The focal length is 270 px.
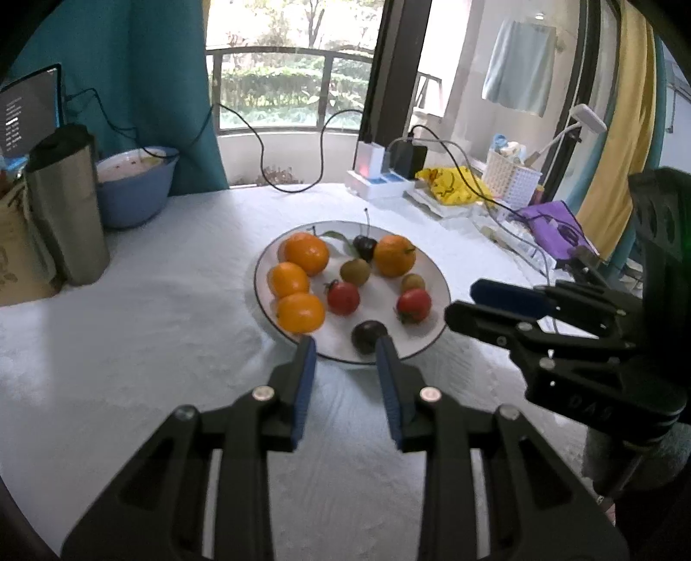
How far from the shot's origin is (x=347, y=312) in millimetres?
213

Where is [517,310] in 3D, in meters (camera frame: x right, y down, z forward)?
(0.109, 0.020, 0.139)

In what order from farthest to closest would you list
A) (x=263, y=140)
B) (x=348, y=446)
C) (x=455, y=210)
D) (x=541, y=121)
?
(x=263, y=140) > (x=541, y=121) > (x=455, y=210) > (x=348, y=446)

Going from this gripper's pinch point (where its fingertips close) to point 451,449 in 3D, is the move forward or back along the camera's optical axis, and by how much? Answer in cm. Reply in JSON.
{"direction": "back", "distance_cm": 7.8}

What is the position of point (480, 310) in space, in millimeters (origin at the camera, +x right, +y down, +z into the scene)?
(70, 16, 123)

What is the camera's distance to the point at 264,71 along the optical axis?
127.8 centimetres

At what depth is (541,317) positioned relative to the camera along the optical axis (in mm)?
130

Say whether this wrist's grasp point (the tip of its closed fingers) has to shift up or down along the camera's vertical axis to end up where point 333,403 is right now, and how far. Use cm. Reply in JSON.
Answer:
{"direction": "down", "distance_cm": 5.2}

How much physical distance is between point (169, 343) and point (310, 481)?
14.8cm

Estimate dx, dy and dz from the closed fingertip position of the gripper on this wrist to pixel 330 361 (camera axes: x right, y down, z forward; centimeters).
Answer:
(-0.8, 2.0, 3.6)

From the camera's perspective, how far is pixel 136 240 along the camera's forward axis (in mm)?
253

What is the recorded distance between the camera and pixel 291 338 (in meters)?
0.17

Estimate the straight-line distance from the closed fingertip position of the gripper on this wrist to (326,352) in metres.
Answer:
0.07

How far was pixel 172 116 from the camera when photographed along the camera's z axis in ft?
0.82

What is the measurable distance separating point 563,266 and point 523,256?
11.0 cm

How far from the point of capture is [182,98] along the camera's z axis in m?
0.23

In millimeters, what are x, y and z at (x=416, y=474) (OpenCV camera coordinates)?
(49, 131, 136)

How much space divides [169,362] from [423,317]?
0.688 ft

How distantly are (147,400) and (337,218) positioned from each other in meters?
0.31

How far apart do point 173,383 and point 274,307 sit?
99mm

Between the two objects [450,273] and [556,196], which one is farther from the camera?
[556,196]

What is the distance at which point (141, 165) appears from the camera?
28.2 centimetres

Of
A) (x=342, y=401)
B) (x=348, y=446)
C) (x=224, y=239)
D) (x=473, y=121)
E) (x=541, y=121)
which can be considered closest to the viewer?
(x=348, y=446)

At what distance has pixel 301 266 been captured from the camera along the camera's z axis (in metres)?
0.23

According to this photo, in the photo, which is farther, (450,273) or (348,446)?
(450,273)

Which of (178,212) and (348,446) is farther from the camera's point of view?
(178,212)

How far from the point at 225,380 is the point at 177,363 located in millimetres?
43
